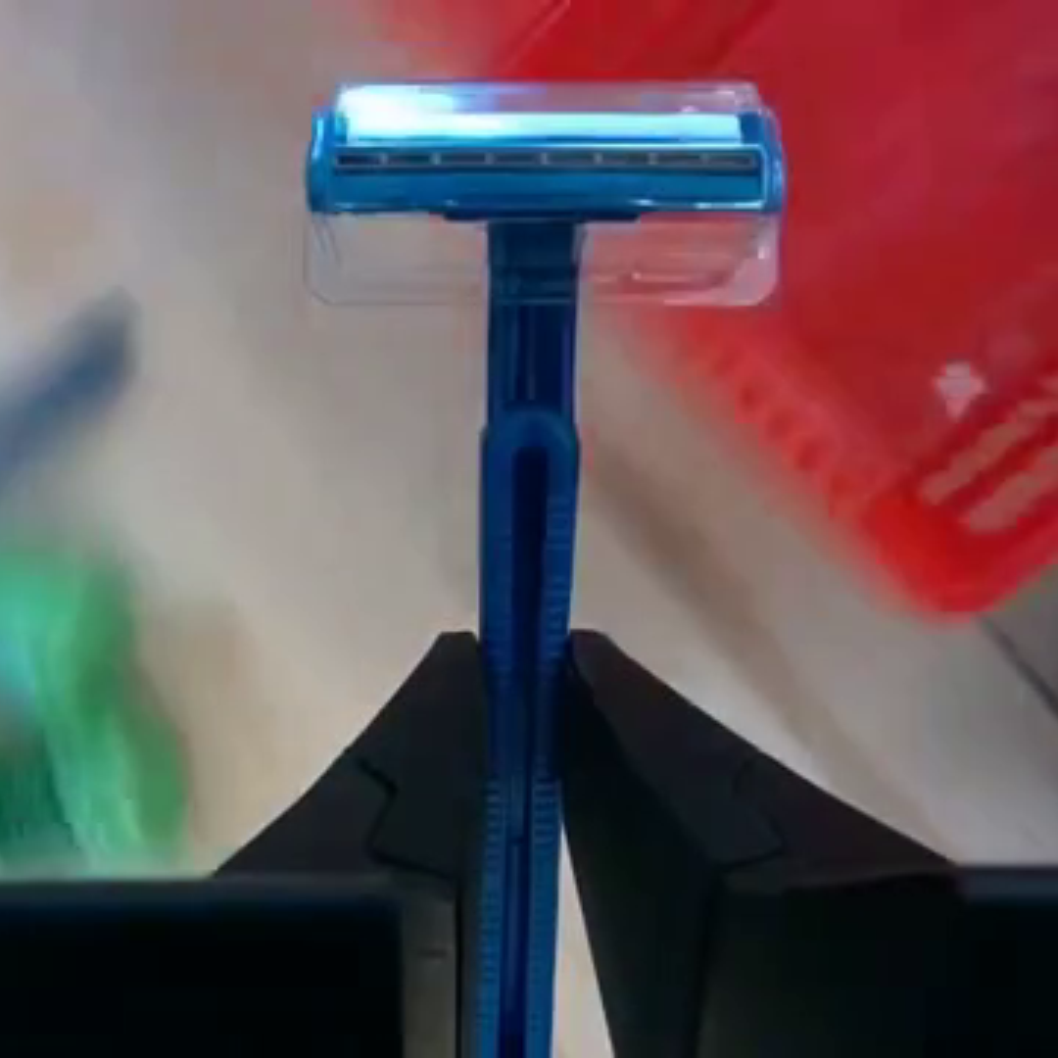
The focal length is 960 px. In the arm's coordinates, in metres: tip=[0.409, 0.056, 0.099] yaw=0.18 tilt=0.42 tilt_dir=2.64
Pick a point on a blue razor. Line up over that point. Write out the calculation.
Blue razor: pixel (527, 442)
Spot straight below the gripper: (653, 570)
Error right in the picture ~ 0.003 m
Error up in the picture ~ 0.029 m
Picture right, in the arm's axes = (cos(yaw), sin(yaw)) = (cos(0.18), sin(0.18)) = (0.984, 0.179)
Picture up, in the arm's axes = (-sin(yaw), cos(yaw)) = (-0.179, 0.984)
Move = error right * picture right + error up * picture up = 0.003 * (0.984, 0.179) + 0.029 * (-0.179, 0.984) = (-0.002, 0.029) m
Goal = tip + move = (0.409, 0.056) + (-0.002, 0.029) = (0.407, 0.085) m
Length of the move = sqrt((-0.002)**2 + 0.029**2) = 0.029 m
Lined up before moving (within 0.02 m)? 0.029 >= 0.02, so no
